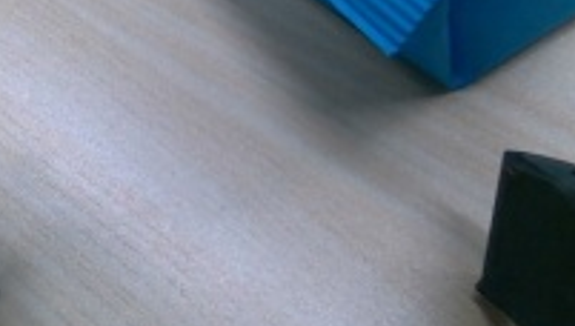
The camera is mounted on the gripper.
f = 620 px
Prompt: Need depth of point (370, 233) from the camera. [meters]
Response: 0.111 m.

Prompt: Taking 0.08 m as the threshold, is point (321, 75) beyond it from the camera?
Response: Yep.

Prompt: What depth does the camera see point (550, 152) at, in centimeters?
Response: 12.3 cm.

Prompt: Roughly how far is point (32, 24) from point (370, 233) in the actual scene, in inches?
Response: 3.1 in.

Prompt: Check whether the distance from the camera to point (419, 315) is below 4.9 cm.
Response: Nope.

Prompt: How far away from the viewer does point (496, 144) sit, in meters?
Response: 0.122 m.

